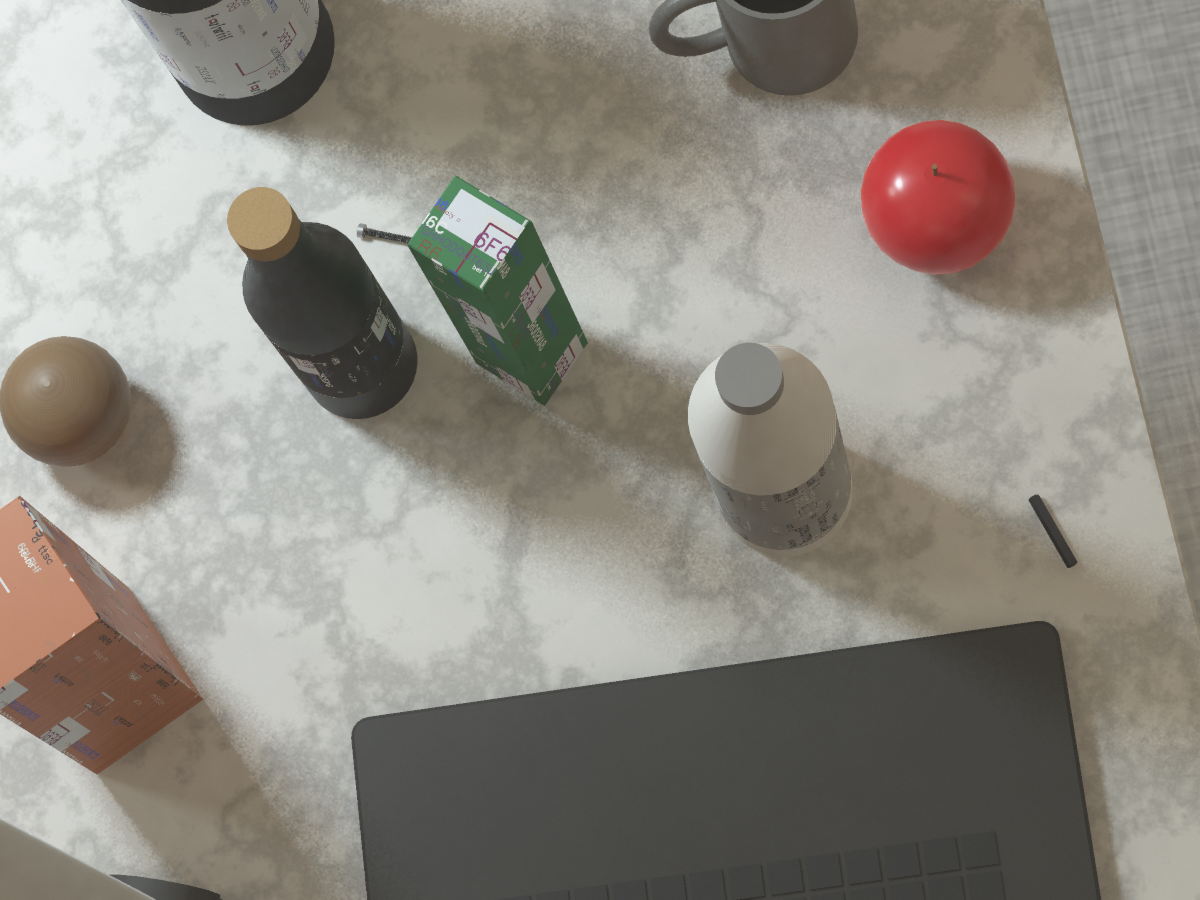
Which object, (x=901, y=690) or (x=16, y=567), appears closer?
(x=16, y=567)

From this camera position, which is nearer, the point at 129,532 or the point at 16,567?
the point at 16,567

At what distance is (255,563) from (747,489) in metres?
0.295

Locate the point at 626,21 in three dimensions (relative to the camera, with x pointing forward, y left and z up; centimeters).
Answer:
(180.2, -1.4, 22.5)

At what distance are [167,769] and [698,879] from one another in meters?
0.277

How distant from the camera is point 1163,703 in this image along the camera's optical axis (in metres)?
1.671

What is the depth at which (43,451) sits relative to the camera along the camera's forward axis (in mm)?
1732

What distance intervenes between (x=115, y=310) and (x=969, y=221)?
45.2 centimetres

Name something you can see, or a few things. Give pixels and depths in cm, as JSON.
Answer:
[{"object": "ball", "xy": [65, 401], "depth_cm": 171.9}, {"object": "box", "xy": [499, 289], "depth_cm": 158.6}]

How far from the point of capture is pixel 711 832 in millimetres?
1672

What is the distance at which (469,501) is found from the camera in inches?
68.68

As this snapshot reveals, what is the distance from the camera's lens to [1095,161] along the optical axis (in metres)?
2.681

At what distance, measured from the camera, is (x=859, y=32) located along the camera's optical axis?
1.783 metres

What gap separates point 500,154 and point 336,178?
88 mm

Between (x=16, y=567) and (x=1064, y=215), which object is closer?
(x=16, y=567)

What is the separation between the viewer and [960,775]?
5.456 feet

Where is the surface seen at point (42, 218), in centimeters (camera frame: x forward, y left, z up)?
(181.6, 29.5, 12.3)

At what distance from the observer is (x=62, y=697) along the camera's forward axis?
160.7 centimetres
